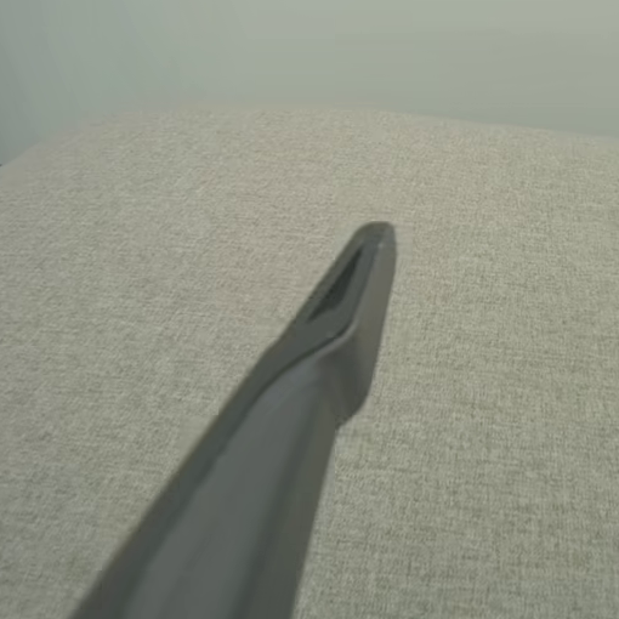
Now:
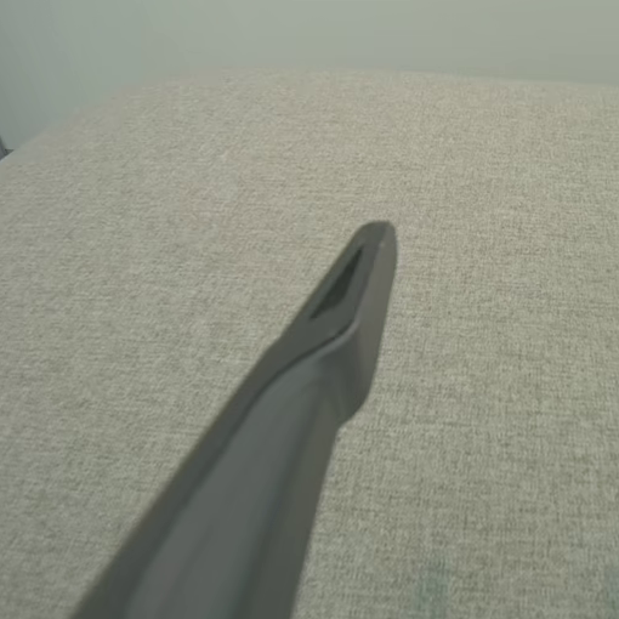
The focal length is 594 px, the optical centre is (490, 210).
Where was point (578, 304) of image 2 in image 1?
[533, 354]
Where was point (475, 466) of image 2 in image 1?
[422, 512]
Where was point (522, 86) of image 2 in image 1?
[496, 133]
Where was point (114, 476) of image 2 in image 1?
[71, 511]
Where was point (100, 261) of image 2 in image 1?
[69, 293]
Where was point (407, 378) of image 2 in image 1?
[363, 422]
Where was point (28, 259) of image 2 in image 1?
out of view
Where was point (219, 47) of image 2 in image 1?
[203, 73]
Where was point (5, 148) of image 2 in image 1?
out of view
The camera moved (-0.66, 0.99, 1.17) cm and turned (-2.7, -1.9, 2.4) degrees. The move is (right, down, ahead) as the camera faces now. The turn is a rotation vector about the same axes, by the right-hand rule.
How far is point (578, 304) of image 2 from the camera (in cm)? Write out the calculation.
Match in image 1: (533, 354)
Lens distortion: small
Without the rotation = (533, 354) rotated by (2.7, 1.9, -2.4) degrees = (558, 323)
Disparity in x = 558 - 578 = -20 px
Pixels from centre = 558 - 490 = 68 px
Depth = (focal length × move right - pixels from centre × move ahead) / disparity = (594 × (-0.66) - 68 × 1.17) / (-20) = (-392.04 - 79.56) / (-20) = -471.6 / (-20) = 23.6 cm
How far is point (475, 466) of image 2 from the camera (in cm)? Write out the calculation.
Match in image 1: (422, 512)
Lens distortion: small
Without the rotation = (422, 512) rotated by (2.7, 1.9, -2.4) degrees = (455, 479)
Disparity in x = 455 - 475 = -20 px
Pixels from centre = 455 - 490 = -35 px
Depth = (focal length × move right - pixels from centre × move ahead) / disparity = (594 × (-0.66) - (-35) × 1.17) / (-20) = (-392.04 - (-40.95)) / (-20) = -351.09 / (-20) = 17.6 cm
